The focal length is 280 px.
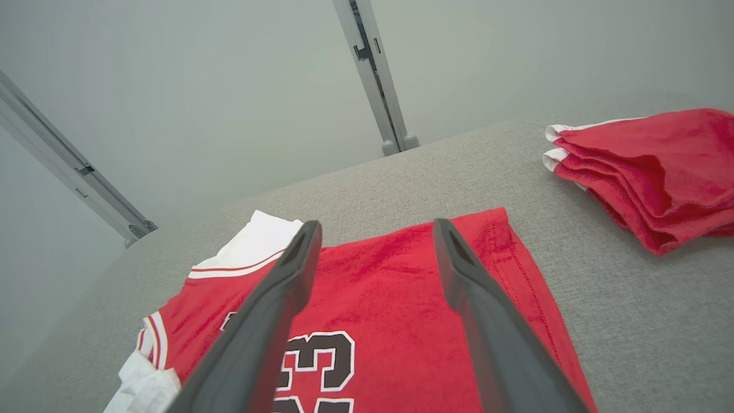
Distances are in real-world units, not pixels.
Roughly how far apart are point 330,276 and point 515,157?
26.9 centimetres

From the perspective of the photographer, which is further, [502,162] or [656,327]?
[502,162]

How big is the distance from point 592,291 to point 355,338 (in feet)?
0.60

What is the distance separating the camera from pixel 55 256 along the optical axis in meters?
0.75

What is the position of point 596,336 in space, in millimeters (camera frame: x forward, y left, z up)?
(182, -155, -89)

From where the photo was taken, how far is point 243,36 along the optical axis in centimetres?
70.9

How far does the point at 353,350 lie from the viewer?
0.735 ft

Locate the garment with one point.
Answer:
(396, 281)

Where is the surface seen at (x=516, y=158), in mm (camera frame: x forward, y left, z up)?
(351, -189, 57)

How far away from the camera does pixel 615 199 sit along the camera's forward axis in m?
0.21

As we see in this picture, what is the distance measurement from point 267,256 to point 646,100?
1.779 feet

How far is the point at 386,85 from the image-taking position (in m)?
0.76

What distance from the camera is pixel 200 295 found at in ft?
1.11

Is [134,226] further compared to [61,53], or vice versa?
[134,226]

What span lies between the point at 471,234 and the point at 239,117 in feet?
2.61

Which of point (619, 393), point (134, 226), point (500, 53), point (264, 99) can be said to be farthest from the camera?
point (134, 226)

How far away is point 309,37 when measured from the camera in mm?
703

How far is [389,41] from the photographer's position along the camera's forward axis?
0.69 meters
